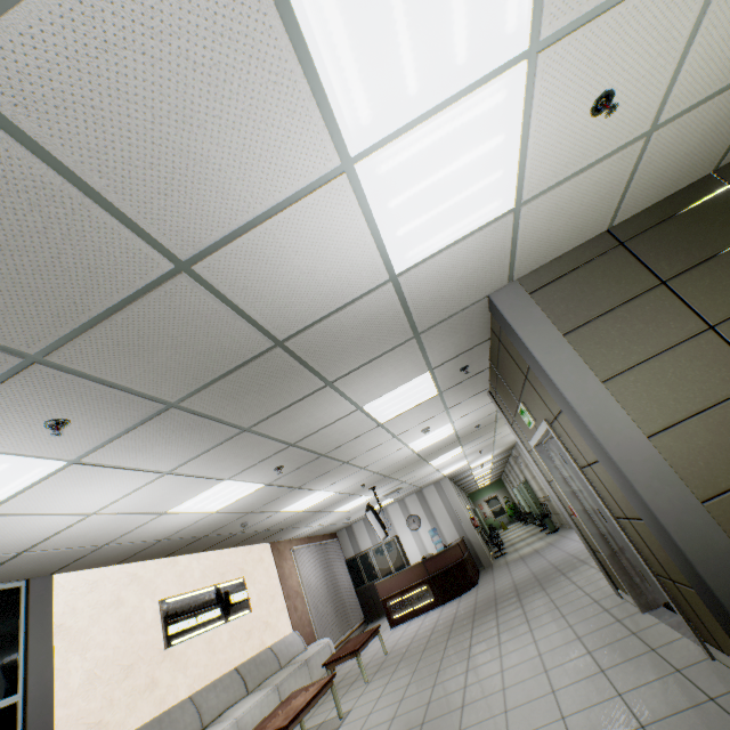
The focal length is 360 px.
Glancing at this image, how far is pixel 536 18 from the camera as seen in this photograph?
161cm

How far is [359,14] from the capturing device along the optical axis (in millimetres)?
1342

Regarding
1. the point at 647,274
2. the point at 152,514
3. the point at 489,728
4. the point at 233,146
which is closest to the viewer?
the point at 233,146

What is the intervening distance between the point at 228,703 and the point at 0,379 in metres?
7.15

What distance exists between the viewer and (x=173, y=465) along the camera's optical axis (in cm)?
382

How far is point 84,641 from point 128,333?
563cm

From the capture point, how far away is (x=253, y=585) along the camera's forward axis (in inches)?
347

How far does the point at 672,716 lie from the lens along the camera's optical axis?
8.25 ft

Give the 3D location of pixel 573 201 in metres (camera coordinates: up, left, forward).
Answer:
(1.26, -1.60, 2.80)

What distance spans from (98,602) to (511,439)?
11795 mm

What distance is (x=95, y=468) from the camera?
323 centimetres

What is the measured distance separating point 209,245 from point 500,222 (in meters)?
2.00

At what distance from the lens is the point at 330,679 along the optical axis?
550 cm

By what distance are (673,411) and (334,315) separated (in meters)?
2.65

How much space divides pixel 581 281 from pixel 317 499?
673cm

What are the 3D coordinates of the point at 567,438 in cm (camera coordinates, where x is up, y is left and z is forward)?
(-72, -198, 358)

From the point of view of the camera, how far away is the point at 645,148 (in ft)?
8.67

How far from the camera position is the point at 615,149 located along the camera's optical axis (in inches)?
99.7

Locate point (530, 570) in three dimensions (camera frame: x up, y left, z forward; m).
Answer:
(-5.11, -4.12, 9.05)

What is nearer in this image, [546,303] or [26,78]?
[26,78]

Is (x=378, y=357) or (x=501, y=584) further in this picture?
(x=501, y=584)

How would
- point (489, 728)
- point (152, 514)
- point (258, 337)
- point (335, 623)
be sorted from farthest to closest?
point (335, 623)
point (152, 514)
point (489, 728)
point (258, 337)

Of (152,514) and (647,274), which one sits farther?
(152,514)
